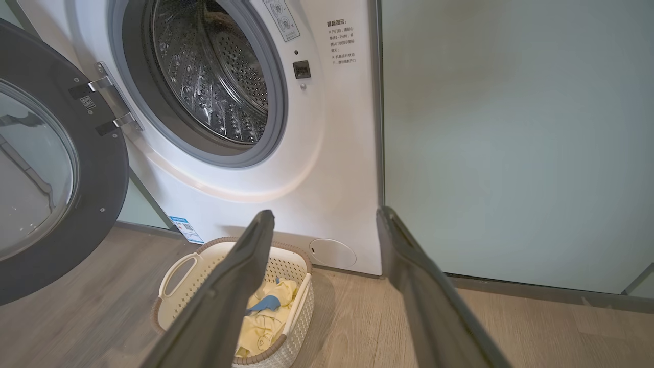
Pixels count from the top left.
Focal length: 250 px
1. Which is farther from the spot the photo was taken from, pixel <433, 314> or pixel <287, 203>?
pixel <287, 203>
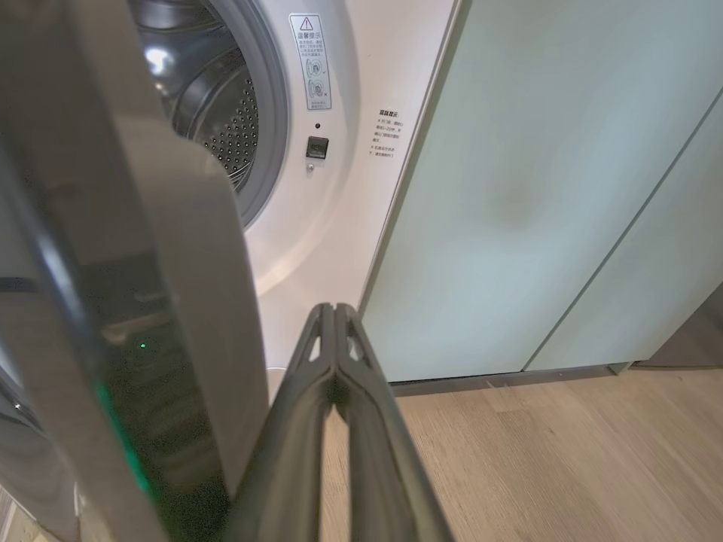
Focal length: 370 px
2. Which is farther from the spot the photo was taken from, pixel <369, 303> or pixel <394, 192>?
pixel <369, 303>
